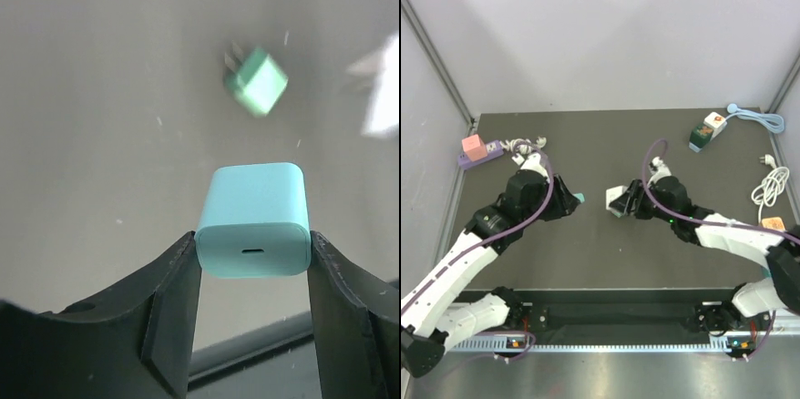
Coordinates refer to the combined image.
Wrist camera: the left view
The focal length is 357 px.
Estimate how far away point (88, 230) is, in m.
0.291
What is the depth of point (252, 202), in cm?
13.6
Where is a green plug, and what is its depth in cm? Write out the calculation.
Location: (256, 82)
Opposite edges: (227, 54), (277, 99)
Apparent size = √((277 - 227)² + (99 - 54)²) = 67 px
Actual size ≈ 6.3 cm
Depth = focal length × actual size / apparent size = 357 × 6.3 / 67 = 33.6 cm
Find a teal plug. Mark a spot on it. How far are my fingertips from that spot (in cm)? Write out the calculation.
Where the fingertips would meet: pixel (253, 240), depth ≈ 14.9 cm
Teal plug: pixel (253, 222), depth ≈ 12.5 cm
Ahead = object depth - fingertip depth = 12.5 - 14.9 = -2.4 cm
Right of the fingertips ≈ 0.0 cm
Down from the fingertips ≈ -0.9 cm
Straight-line distance = √(ahead² + right² + down²) = √((-2.4)² + 0.0² + (-0.9)²) = 2.6 cm
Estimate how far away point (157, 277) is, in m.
0.096
